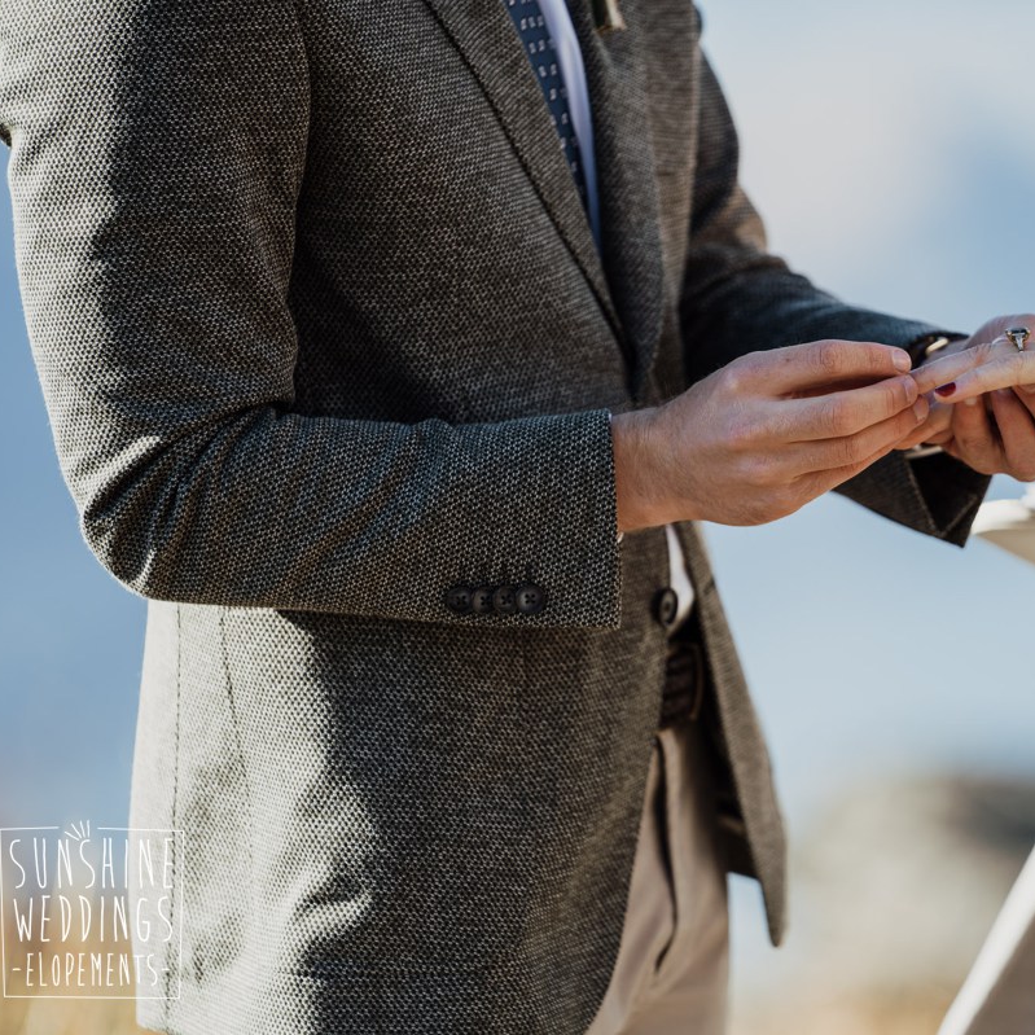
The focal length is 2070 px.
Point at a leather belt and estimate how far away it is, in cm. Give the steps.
Position in the image: (683, 683)
Endpoints: (676, 724), (691, 637)
Span in pixels = sqrt((691 - 676)**2 + (724 - 637)**2) = 88 px
Real span ~ 4.2 cm
Depth = focal length * real span / span in pixels = 2070 * 4.2 / 88 = 98.8 cm
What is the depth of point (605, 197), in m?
0.943
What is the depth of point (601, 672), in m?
0.905
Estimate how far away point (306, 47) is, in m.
0.828
